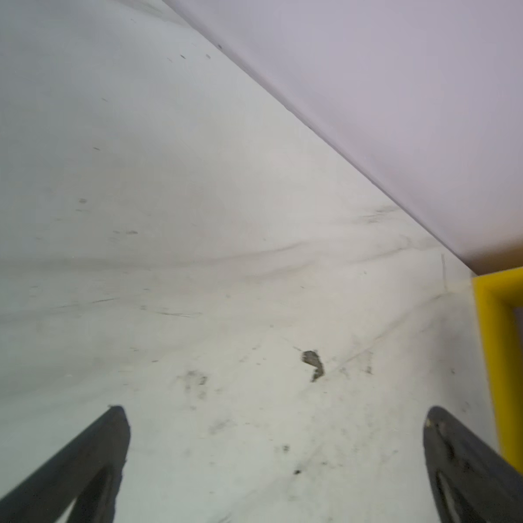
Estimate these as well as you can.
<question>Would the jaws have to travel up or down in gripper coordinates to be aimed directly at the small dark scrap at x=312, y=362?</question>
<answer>down</answer>
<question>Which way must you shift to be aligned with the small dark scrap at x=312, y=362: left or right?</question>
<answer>right</answer>
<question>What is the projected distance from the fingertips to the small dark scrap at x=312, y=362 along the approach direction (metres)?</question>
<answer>approximately 0.154 m</answer>
